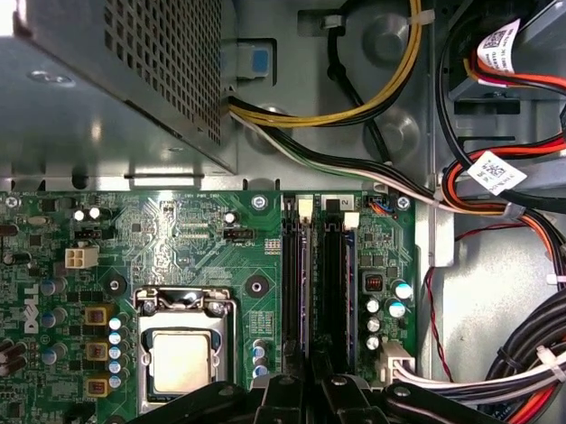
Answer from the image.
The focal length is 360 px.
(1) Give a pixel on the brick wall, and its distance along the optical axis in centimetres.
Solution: I'd need a view that shows the brick wall, and this one doesn't.
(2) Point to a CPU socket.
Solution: (181, 356)
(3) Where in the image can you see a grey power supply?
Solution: (121, 77)
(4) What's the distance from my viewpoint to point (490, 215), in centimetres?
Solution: It's about 15.8 centimeters away.
